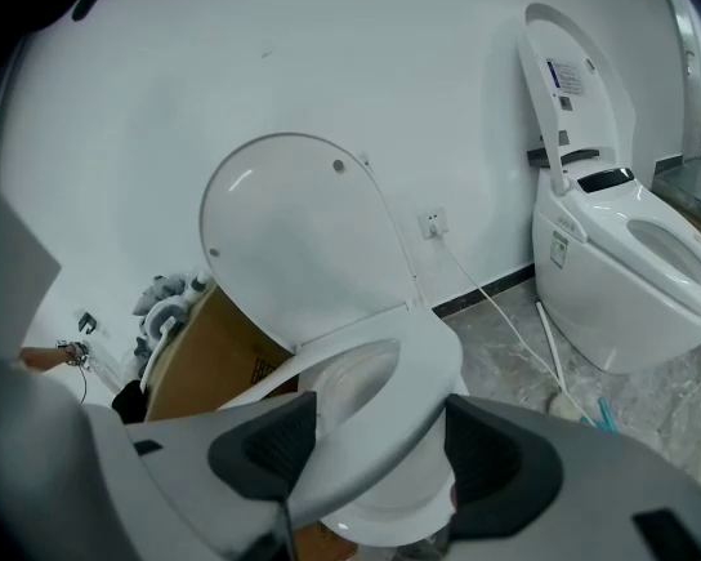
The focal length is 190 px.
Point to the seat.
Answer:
[401,397]

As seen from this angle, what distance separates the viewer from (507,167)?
0.44 meters

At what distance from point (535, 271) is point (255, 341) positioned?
100.2 cm

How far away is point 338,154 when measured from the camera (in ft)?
0.87

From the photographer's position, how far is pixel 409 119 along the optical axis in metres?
0.40

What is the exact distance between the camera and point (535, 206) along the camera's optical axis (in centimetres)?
45.9

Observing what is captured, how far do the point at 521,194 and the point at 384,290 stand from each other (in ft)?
1.94

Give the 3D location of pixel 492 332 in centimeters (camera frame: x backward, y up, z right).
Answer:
(-61.9, -19.5, 55.0)

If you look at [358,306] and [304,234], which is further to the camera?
[358,306]

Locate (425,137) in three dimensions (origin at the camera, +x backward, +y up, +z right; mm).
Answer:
(-422, 374, 181)

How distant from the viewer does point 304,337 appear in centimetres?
45.3

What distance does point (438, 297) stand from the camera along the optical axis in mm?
723

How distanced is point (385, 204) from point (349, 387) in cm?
43.5

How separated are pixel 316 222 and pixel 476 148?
494 millimetres

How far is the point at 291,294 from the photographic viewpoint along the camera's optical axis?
38.8 centimetres

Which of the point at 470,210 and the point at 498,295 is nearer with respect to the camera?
the point at 470,210

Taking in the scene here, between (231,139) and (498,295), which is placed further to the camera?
(498,295)

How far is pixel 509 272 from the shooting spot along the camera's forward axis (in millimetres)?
659
